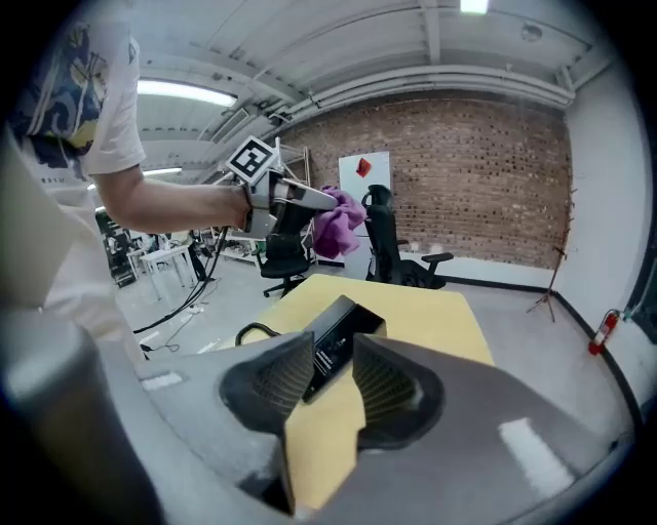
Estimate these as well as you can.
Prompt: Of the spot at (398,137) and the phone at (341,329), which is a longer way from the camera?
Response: the spot at (398,137)

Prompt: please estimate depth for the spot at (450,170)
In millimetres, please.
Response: 1394 mm

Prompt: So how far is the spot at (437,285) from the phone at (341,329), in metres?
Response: 1.123 m

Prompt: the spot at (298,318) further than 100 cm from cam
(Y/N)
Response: N

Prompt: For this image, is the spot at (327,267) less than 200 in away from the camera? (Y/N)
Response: Y

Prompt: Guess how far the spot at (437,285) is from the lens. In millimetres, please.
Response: 1050 mm

